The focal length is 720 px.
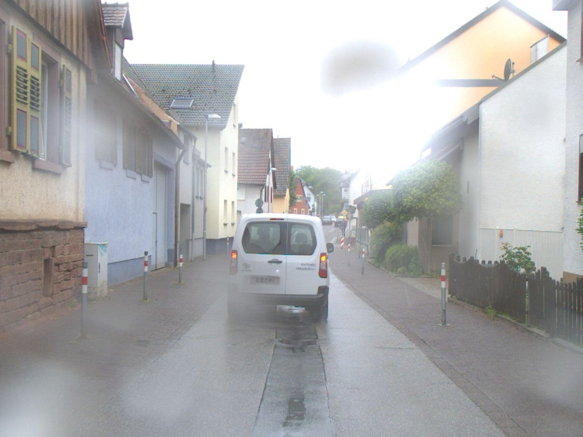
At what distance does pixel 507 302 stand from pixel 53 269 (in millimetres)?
7218

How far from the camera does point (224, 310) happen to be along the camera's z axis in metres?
13.6

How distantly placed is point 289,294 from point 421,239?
640 inches

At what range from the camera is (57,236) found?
36.5ft

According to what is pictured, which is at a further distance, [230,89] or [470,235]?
[230,89]

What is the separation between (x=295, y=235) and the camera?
472 inches

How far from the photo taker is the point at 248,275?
39.2 ft

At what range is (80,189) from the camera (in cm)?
1262

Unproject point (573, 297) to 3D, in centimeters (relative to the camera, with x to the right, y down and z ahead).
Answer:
(353, 95, 906)

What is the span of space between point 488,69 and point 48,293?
31.5 meters

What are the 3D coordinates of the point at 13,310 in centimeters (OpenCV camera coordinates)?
(-360, 114, 931)

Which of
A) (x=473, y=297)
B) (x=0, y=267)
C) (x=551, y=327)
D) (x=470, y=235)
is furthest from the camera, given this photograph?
(x=470, y=235)

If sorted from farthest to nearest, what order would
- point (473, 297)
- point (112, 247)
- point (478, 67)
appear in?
point (478, 67) → point (112, 247) → point (473, 297)

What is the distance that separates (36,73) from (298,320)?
17.8 ft

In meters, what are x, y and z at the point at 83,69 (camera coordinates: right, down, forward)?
(-3.63, -2.47, 12.62)

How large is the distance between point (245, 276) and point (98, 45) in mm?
4871

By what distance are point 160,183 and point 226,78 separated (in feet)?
63.9

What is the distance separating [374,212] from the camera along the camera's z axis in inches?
1453

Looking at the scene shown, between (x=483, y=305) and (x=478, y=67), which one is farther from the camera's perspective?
(x=478, y=67)

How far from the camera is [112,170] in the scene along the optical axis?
16.6 meters

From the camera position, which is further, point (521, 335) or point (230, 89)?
point (230, 89)

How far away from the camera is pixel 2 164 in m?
8.91

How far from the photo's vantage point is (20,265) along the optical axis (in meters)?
9.50
